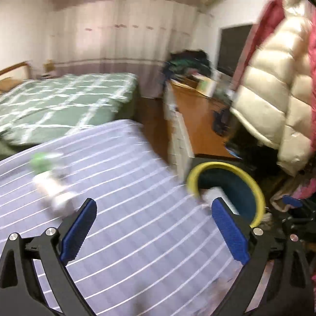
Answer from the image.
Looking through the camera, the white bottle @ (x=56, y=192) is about 18.4 cm away.
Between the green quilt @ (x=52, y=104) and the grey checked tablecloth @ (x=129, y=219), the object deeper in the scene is the green quilt.
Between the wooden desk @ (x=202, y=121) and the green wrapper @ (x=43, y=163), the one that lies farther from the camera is the wooden desk.
